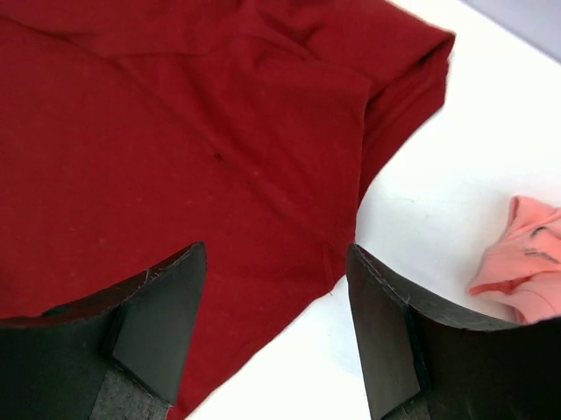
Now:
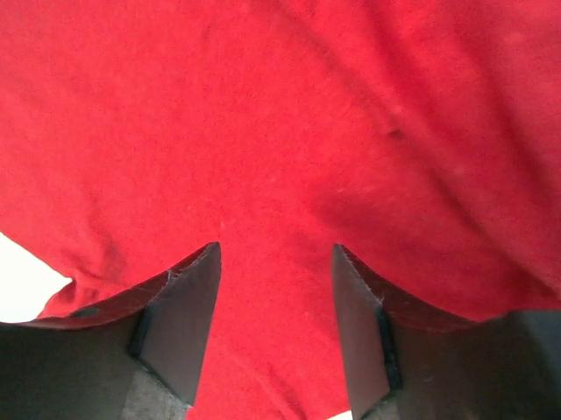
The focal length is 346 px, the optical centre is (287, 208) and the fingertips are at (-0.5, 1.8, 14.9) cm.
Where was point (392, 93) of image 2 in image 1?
[208, 128]
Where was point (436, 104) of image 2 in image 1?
[238, 135]
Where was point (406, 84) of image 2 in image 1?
[217, 123]
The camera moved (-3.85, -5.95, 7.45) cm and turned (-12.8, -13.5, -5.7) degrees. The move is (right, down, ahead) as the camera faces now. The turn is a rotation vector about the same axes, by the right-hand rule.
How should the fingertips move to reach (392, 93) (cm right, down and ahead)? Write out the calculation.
Same point in image 1: (208, 128)
Lens distortion: small
Corrected for the turn = (208, 128) rotated by (12.8, 13.5, 5.7) degrees = (301, 39)
Disparity in x = 301 − 392 = -91 px
Pixels from centre = 301 − 287 = 14 px
Depth = (focal length × move right − pixels from centre × move ahead) / disparity = (346 × (-3.85) − 14 × 7.45) / (-91) = (-1332.1 − 104.3) / (-91) = -1436.4 / (-91) = 15.8 cm
Right of the camera = (x − centre x) × depth / focal length = (392 − 287) × 15.8 / 346 = 4.8 cm
Down from the camera = (y − centre y) × depth / focal length = (93 − 208) × 15.8 / 346 = -5.3 cm
From the fingertips = (right, down, depth) − fingertips = (4.8, -5.3, 15.8) − (-0.5, 1.8, 14.9) = (5.3, -7.1, 0.9) cm
Between the fingers? no
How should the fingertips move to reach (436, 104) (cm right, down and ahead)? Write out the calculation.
Same point in image 1: (238, 135)
Lens distortion: small
Corrected for the turn = (238, 135) rotated by (12.8, 13.5, 5.7) degrees = (332, 48)
Disparity in x = 332 − 436 = -104 px
Pixels from centre = 332 − 287 = 45 px
Depth = (focal length × move right − pixels from centre × move ahead) / disparity = (346 × (-3.85) − 45 × 7.45) / (-104) = (-1332.1 − 335.25) / (-104) = -1667.35 / (-104) = 16.0 cm
Right of the camera = (x − centre x) × depth / focal length = (436 − 287) × 16.0 / 346 = 6.9 cm
Down from the camera = (y − centre y) × depth / focal length = (104 − 208) × 16.0 / 346 = -4.8 cm
From the fingertips = (right, down, depth) − fingertips = (6.9, -4.8, 16.0) − (-0.5, 1.8, 14.9) = (7.4, -6.6, 1.1) cm
Between the fingers? no
